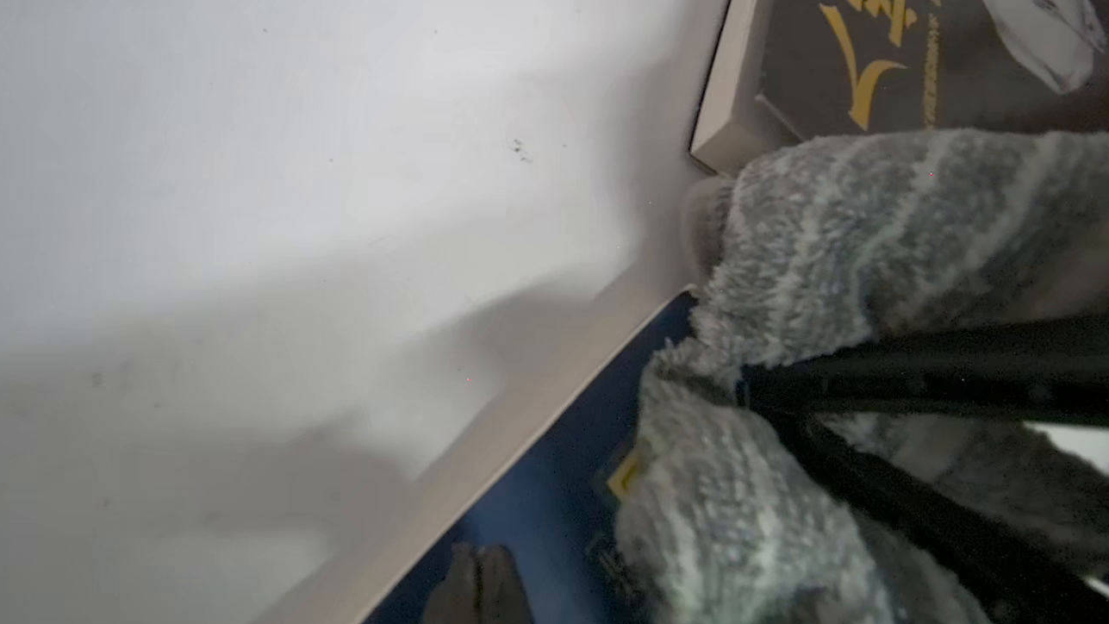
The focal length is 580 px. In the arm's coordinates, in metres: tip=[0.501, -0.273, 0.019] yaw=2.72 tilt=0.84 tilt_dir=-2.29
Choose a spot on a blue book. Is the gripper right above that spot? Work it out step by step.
Blue book: at (554, 455)
Where the gripper would land: (457, 562)
Offset right in the image: about 0.019 m
Offset up in the image: about 0.017 m
Image right, in the arm's axes = (cos(yaw), sin(yaw)) = (cos(2.72), sin(2.72)) = (-0.912, 0.409)
Image up, in the arm's axes = (-sin(yaw), cos(yaw)) = (-0.409, -0.912)
Move = offset right * image right + offset up * image up = 0.019 * (-0.912, 0.409) + 0.017 * (-0.409, -0.912) = (-0.024, -0.008) m
Target = tip + move = (0.501, -0.273) + (-0.024, -0.008) = (0.477, -0.281) m
Distance to move = sqrt((-0.024)^2 + (-0.008)^2) = 0.025 m
Lined up (within 0.02 m)? 0.025 >= 0.02, so no
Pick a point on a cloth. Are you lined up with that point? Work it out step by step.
Cloth: at (858, 240)
Where the gripper would land: (457, 562)
Offset right in the image: about 0.057 m
Offset up in the image: about 0.049 m
Image right, in the arm's axes = (cos(yaw), sin(yaw)) = (cos(2.72), sin(2.72)) = (-0.912, 0.409)
Image up, in the arm's axes = (-sin(yaw), cos(yaw)) = (-0.409, -0.912)
Move = offset right * image right + offset up * image up = 0.057 * (-0.912, 0.409) + 0.049 * (-0.409, -0.912) = (-0.072, -0.021) m
Target = tip + move = (0.501, -0.273) + (-0.072, -0.021) = (0.429, -0.294) m
Distance to move = sqrt((-0.072)^2 + (-0.021)^2) = 0.075 m
Lined up (within 0.02 m)? 0.075 >= 0.02, so no
